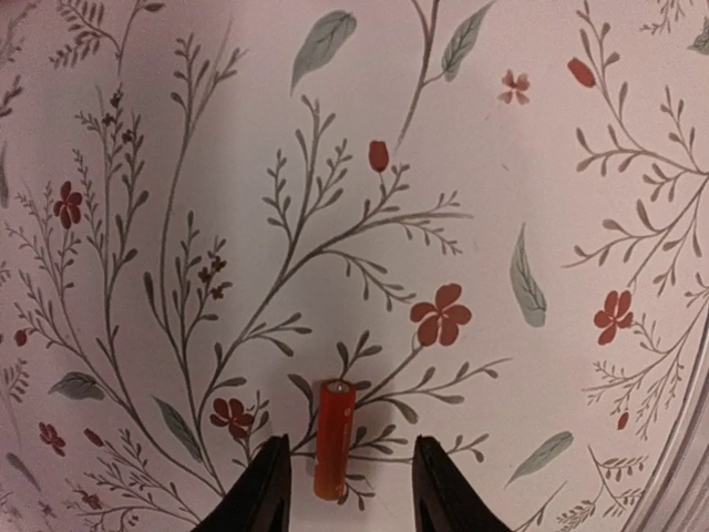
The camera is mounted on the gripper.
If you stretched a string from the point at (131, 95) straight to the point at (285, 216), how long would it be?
about 6.1 cm
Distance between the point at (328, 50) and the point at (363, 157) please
about 3.2 cm
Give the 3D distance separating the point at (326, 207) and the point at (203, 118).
about 4.3 cm
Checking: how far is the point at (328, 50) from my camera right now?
about 9.2 cm
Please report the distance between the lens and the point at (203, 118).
about 9.5 cm
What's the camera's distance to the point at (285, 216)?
about 10.0 cm
